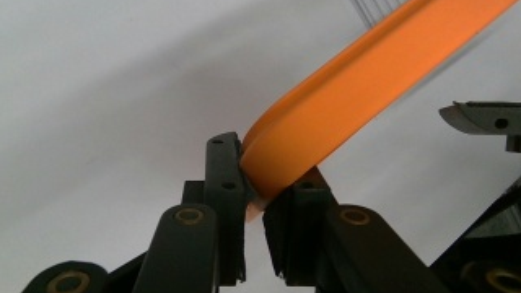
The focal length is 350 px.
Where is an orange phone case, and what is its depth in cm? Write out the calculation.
Pixel: (323, 111)
Endpoints: (350, 46), (393, 99)
Apparent span = √((393 - 350)² + (99 - 46)²) = 68 px
True span ≈ 1.7 cm
Distance = focal length · true span / apparent span = 350 · 1.7 / 68 = 8.8 cm
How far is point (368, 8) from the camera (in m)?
0.269
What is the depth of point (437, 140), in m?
0.282
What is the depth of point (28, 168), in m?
0.195
